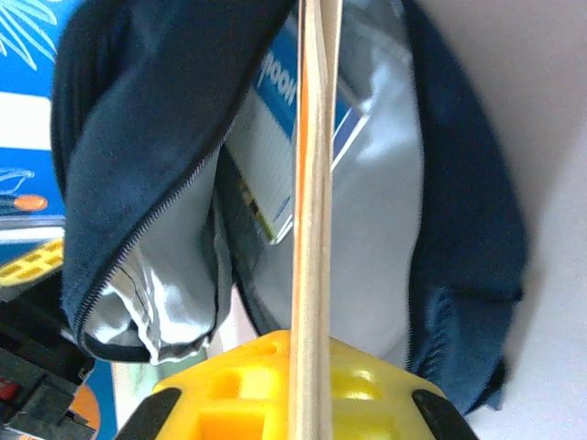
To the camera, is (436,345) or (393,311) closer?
(436,345)

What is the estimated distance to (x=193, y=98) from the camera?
0.138m

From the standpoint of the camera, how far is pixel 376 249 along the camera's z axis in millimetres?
288

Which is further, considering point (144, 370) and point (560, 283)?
point (144, 370)

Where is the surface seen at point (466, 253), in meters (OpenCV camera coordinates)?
(0.088, 0.017, 0.180)

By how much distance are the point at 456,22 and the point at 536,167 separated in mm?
105

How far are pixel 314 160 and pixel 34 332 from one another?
0.553 feet

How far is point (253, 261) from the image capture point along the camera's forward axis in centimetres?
33.2

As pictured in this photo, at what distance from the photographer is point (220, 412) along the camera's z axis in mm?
59

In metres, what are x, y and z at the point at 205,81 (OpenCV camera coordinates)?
(-0.033, -0.053, 0.137)

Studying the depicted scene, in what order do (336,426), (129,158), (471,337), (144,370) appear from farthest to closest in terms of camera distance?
(144,370) → (471,337) → (129,158) → (336,426)

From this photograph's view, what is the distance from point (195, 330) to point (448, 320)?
6.31 inches

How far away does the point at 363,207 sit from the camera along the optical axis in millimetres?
286

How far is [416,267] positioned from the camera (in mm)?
191

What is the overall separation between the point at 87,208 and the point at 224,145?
23.9 centimetres

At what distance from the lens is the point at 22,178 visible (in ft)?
2.315

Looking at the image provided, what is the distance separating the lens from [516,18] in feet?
0.642

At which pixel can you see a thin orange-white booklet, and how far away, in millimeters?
(312, 183), 71 millimeters
